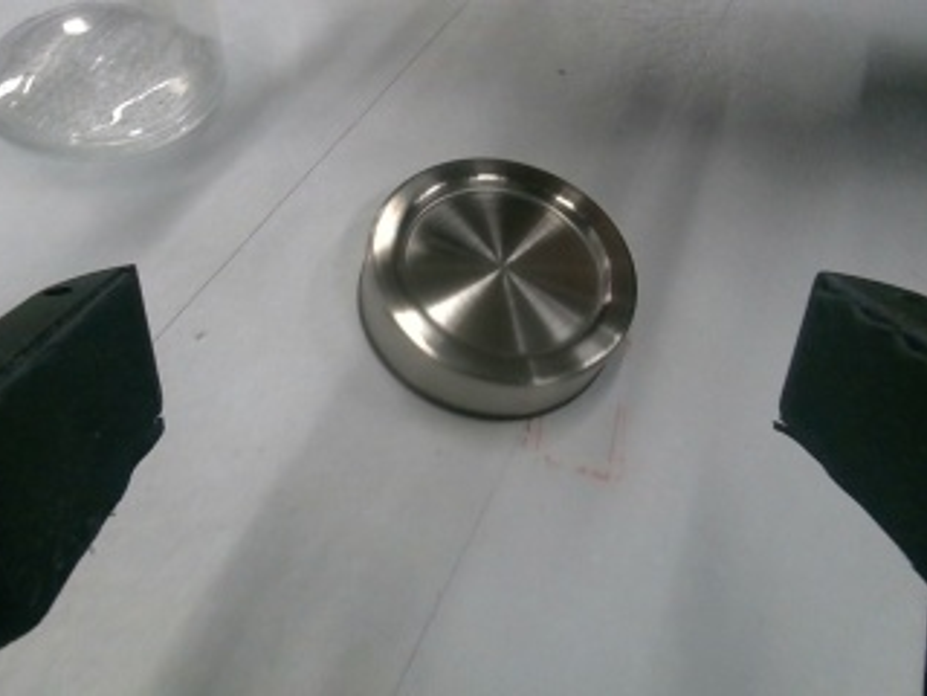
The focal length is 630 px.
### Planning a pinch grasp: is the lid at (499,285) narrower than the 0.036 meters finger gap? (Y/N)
N.

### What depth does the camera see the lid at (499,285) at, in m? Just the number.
0.159

